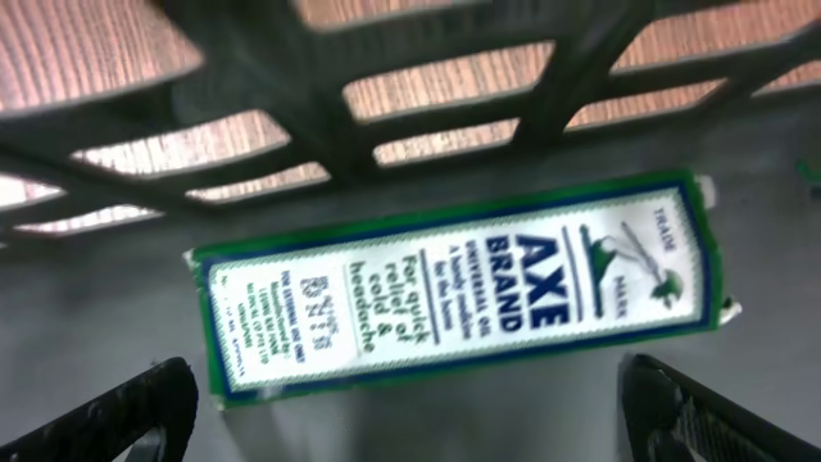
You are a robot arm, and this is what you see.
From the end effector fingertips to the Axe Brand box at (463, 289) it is 33 millimetres.
